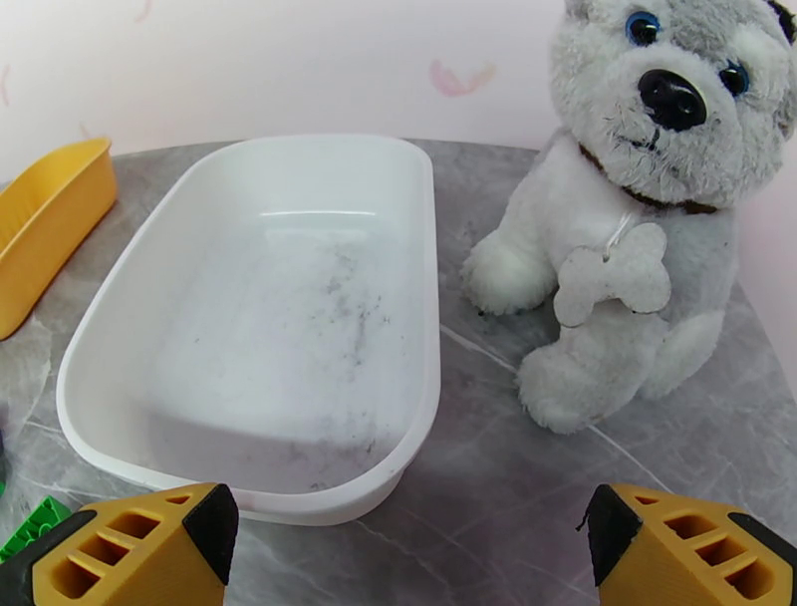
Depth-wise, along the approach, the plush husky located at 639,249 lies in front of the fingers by 0.071 m.
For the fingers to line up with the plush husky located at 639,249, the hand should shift 0.081 m to the right.
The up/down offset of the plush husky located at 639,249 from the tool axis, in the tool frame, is 0.041 m up.
